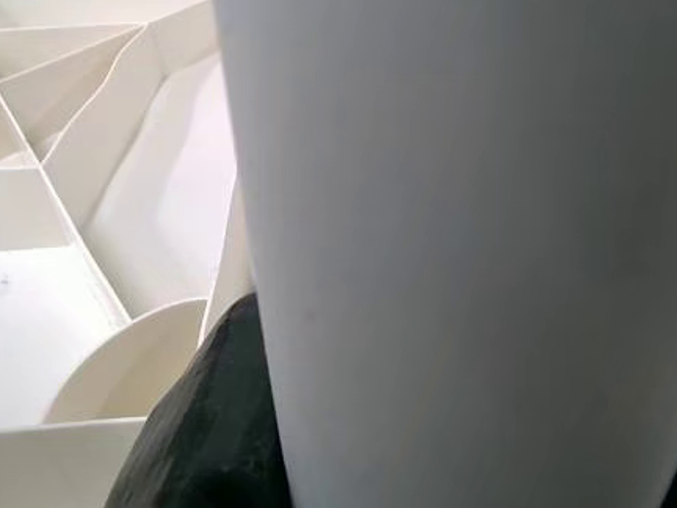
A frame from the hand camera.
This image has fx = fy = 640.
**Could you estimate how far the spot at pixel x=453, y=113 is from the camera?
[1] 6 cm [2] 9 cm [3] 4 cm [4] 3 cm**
3

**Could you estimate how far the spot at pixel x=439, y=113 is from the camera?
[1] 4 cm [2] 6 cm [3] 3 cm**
1

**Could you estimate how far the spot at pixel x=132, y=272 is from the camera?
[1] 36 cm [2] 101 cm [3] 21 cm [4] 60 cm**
3

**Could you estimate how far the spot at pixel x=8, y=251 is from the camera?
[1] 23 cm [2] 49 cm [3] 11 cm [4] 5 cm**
1

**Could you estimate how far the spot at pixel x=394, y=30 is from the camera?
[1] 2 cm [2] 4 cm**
2

